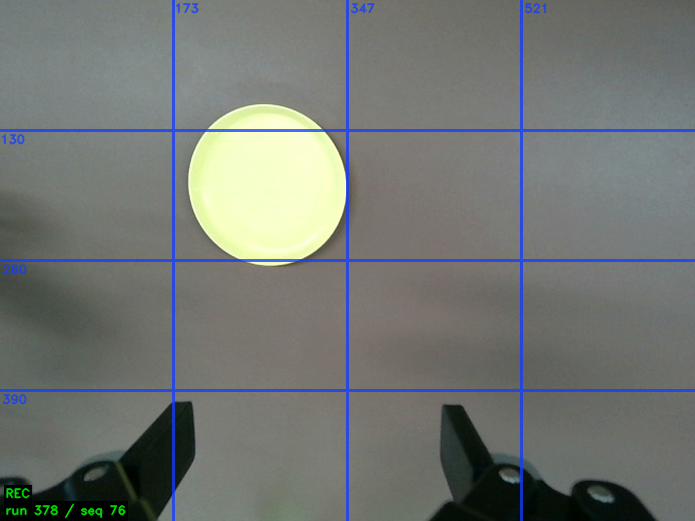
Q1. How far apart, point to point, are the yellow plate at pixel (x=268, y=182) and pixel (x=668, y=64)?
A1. approx. 46.7 centimeters

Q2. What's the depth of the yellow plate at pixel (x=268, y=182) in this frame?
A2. approx. 50.0 centimeters

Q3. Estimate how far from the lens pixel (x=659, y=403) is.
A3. approx. 54.3 centimeters

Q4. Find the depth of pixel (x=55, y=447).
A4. approx. 58.8 centimeters

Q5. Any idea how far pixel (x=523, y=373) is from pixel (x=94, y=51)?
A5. approx. 64.8 centimeters

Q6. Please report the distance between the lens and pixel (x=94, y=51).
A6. approx. 47.8 centimeters

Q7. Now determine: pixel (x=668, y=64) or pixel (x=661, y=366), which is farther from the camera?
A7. pixel (x=661, y=366)

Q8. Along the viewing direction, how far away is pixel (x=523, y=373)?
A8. approx. 54.0 centimeters

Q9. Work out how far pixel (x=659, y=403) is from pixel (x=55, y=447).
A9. approx. 82.4 centimeters

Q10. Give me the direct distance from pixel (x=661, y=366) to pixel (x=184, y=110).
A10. approx. 67.0 centimeters

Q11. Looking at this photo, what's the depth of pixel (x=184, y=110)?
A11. approx. 48.8 centimeters

